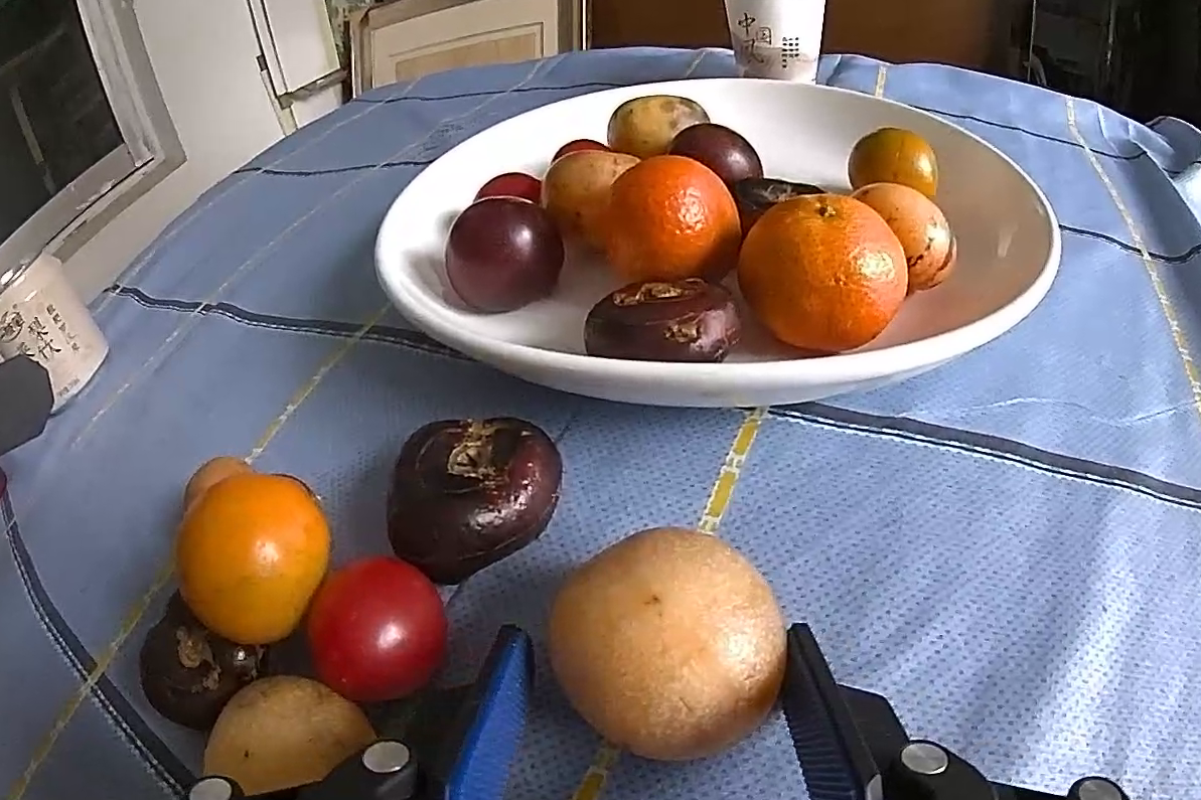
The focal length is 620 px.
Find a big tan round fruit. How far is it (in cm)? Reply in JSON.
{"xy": [667, 643], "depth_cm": 10.4}
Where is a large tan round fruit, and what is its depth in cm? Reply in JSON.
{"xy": [282, 735], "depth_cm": 9.6}
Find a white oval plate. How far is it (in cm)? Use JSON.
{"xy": [802, 130], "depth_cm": 27.9}
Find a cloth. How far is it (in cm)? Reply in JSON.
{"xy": [1155, 539], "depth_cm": 13.3}
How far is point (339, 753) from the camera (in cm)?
10.0
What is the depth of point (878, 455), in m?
0.162
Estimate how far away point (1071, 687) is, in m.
0.113
